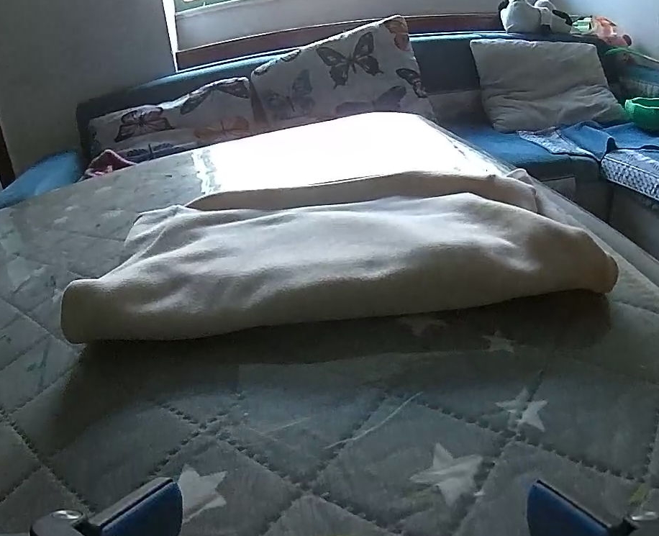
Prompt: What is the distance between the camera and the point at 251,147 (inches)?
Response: approximately 25.0 in

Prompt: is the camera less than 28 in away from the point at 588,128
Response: no

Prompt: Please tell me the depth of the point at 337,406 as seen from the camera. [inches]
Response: approximately 8.0 in

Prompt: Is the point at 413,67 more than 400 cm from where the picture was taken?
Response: no

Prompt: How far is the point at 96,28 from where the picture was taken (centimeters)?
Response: approximately 183.1 cm

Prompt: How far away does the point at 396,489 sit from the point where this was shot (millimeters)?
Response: approximately 159 mm

